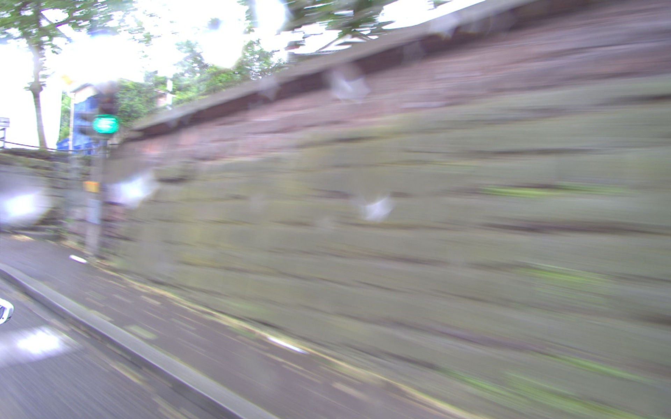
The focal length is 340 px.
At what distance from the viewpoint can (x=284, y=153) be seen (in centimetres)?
425

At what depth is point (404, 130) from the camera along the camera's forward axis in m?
3.39

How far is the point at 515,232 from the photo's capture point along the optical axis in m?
2.74

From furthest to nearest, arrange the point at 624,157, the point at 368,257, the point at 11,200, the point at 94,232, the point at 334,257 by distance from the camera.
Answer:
the point at 11,200, the point at 94,232, the point at 334,257, the point at 368,257, the point at 624,157

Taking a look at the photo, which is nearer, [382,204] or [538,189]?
[538,189]

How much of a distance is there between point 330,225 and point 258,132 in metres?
1.81

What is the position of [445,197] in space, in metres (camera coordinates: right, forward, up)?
(0.97, 3.09, 0.19)

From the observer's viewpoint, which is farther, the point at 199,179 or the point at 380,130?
the point at 199,179

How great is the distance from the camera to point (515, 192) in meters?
2.76

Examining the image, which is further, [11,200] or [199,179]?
[11,200]

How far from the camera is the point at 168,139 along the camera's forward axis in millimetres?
5704

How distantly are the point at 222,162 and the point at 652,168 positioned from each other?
14.9 feet

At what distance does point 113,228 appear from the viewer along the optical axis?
660 centimetres

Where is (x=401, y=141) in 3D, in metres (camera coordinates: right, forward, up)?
(0.63, 3.40, 0.73)

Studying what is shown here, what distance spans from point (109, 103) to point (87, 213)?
233 cm

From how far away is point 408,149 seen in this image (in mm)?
3311

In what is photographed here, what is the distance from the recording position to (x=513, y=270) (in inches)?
105

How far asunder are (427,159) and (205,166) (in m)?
3.29

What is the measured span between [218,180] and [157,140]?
1.94 m

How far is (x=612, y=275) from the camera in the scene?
2363 millimetres

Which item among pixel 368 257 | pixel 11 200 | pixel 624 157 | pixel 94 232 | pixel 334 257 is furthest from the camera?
pixel 11 200

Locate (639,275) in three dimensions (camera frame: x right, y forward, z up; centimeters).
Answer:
(201, 229, -36)

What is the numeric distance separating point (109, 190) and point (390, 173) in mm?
6101
